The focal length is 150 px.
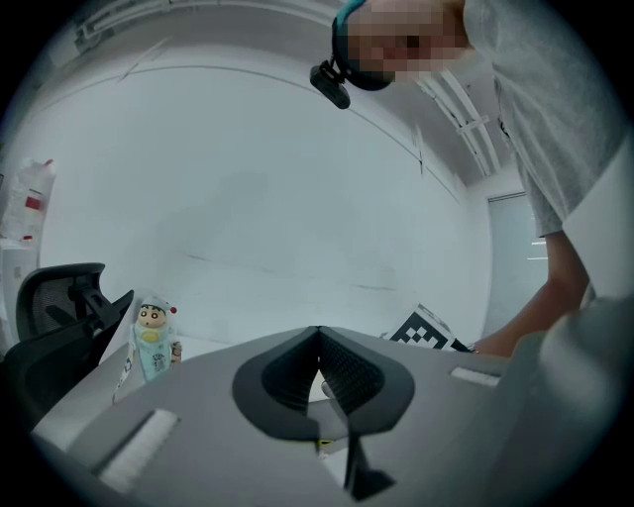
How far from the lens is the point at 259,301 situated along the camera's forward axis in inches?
21.25

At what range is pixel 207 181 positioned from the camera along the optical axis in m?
0.461

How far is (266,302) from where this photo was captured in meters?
0.552

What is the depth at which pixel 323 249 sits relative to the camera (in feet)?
2.123

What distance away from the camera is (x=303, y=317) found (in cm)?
61.0

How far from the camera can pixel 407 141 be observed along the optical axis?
3.181ft

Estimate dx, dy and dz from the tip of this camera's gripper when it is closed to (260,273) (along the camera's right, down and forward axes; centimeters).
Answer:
(-21.8, 2.8, 43.3)

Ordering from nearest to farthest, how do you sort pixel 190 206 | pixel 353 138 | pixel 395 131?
1. pixel 190 206
2. pixel 353 138
3. pixel 395 131

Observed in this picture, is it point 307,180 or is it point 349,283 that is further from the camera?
point 349,283

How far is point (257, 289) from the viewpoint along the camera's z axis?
1.763ft

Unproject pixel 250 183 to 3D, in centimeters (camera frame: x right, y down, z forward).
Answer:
(-25.5, -26.9, 52.7)

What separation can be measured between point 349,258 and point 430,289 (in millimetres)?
882

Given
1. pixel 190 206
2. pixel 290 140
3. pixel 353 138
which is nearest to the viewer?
pixel 190 206

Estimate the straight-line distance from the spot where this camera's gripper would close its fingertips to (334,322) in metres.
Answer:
0.629

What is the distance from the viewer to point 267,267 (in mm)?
554

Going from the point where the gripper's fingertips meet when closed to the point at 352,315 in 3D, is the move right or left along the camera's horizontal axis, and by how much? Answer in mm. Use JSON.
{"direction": "right", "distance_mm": 176}

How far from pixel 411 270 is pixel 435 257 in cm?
39.1

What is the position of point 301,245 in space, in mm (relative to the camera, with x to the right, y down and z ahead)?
(-57, -30, 608)

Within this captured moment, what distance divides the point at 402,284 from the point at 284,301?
0.738 metres

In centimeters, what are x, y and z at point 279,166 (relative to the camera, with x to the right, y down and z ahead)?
(-15.1, -36.2, 57.2)

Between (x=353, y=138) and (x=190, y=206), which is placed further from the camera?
(x=353, y=138)

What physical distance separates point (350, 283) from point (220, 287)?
558 mm

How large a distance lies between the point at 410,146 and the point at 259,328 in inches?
64.62

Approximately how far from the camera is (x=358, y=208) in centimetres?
72.5

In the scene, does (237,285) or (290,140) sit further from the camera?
(290,140)

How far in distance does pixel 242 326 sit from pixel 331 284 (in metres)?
0.411

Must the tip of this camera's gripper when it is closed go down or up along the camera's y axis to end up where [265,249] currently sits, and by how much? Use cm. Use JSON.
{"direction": "up", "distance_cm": 6.6}
